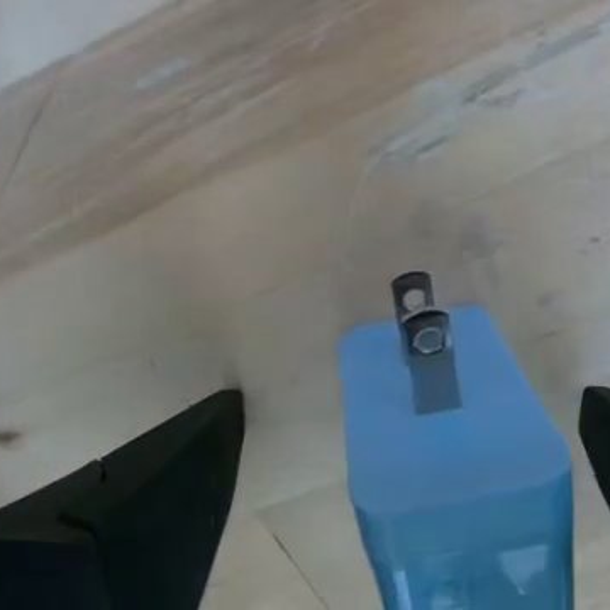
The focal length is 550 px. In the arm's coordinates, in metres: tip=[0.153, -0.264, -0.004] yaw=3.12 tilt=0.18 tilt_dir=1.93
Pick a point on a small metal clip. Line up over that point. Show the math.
Small metal clip: at (426, 346)
Going straight down, the gripper lands at: (409, 406)
Offset right in the picture ≈ 0.001 m
Offset up in the picture ≈ 0.022 m
Picture right, in the arm's axes = (cos(yaw), sin(yaw)) = (cos(3.12), sin(3.12)) = (-1.000, 0.022)
Picture up, in the arm's axes = (-sin(yaw), cos(yaw)) = (-0.022, -1.000)
Move = offset right × picture right + offset up × picture up = 0.001 × (-1.000, 0.022) + 0.022 × (-0.022, -1.000) = (-0.001, -0.022) m
New position = tip + move = (0.153, -0.264) + (-0.001, -0.022) = (0.152, -0.286) m
Distance to move = √((-0.001)² + (-0.022)²) = 0.022 m
Lined up before moving (within 0.02 m)? 0.022 ≥ 0.02, so no
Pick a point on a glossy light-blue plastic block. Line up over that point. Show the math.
Glossy light-blue plastic block: at (456, 444)
Going straight down, the gripper lands at: (409, 406)
Offset right in the picture ≈ 0.003 m
Offset up in the picture ≈ 0.014 m (as if seen from straight overhead; perspective puts the point's pixel below the landing spot)
Picture right, in the arm's axes = (cos(yaw), sin(yaw)) = (cos(3.12), sin(3.12)) = (-1.000, 0.022)
Picture up, in the arm's axes = (-sin(yaw), cos(yaw)) = (-0.022, -1.000)
Move = offset right × picture right + offset up × picture up = 0.003 × (-1.000, 0.022) + 0.014 × (-0.022, -1.000) = (-0.003, -0.014) m
New position = tip + move = (0.153, -0.264) + (-0.003, -0.014) = (0.150, -0.278) m
Distance to move = √((-0.003)² + (-0.014)²) = 0.014 m
Lined up before moving (within 0.02 m)? 0.014 < 0.02, so yes
